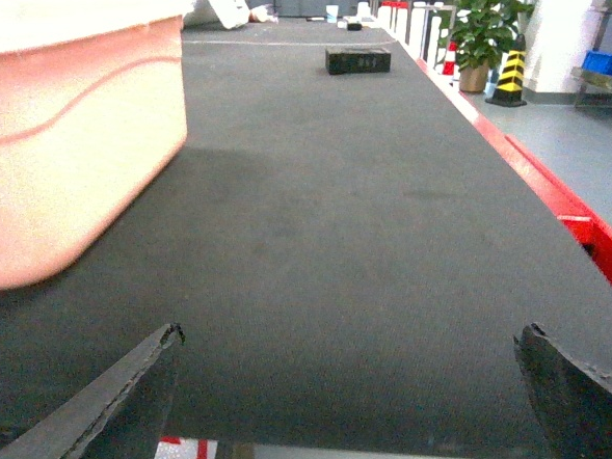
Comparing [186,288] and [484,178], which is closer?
[186,288]

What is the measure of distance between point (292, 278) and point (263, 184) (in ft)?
0.499

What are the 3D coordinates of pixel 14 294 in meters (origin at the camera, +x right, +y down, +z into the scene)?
(-0.187, 0.042, 0.265)

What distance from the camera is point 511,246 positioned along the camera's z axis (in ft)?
1.000

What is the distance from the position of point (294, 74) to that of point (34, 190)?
77.9 centimetres

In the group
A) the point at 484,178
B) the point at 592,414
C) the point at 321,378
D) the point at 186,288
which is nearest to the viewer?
the point at 592,414

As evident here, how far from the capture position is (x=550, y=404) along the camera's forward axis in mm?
86

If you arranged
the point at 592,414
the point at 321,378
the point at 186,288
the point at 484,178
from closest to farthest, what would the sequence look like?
the point at 592,414, the point at 321,378, the point at 186,288, the point at 484,178

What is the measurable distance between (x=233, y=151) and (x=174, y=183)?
4.15 inches

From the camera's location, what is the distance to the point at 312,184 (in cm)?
40.2

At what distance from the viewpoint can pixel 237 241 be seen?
1.024 feet

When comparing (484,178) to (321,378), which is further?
(484,178)

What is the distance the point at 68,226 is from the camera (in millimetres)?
261

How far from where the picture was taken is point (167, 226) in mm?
331

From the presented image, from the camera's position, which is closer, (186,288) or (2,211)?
(2,211)

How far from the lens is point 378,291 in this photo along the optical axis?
26.2cm

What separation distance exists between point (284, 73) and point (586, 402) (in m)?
0.952

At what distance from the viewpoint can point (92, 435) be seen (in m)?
0.068

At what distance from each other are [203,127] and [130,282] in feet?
1.134

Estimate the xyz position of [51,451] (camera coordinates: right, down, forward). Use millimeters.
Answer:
(-39, 34, 63)

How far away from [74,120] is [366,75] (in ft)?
2.500

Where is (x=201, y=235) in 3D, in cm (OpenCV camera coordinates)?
(-8.0, 0.5, 32.0)

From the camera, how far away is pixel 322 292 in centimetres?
26.2
